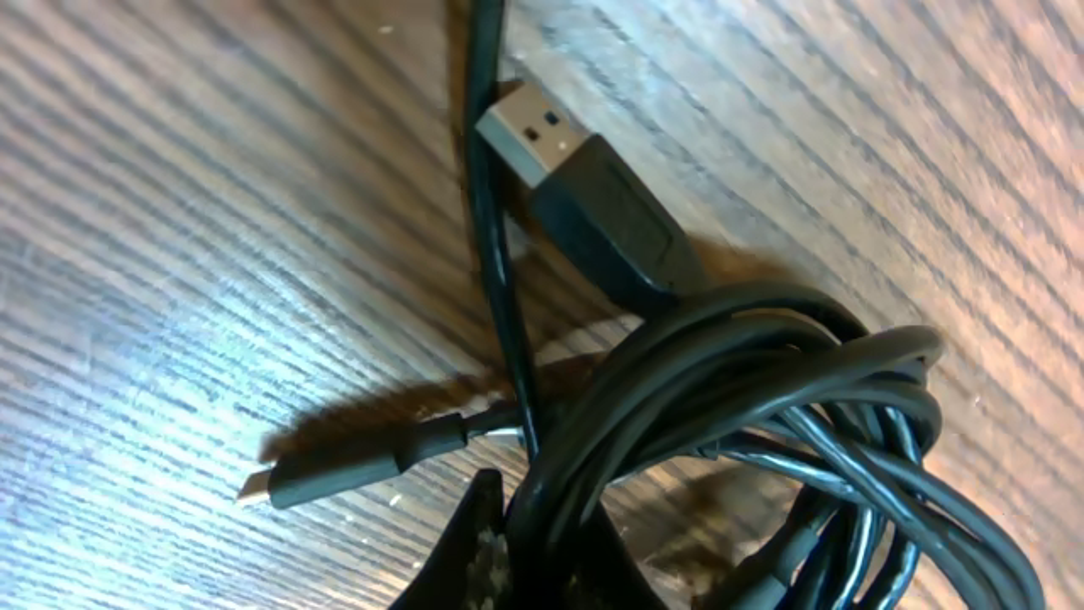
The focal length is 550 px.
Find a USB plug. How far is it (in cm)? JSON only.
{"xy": [585, 177], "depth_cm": 8.3}
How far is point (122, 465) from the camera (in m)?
0.099
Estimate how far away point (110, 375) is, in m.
0.091
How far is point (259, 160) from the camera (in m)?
0.082
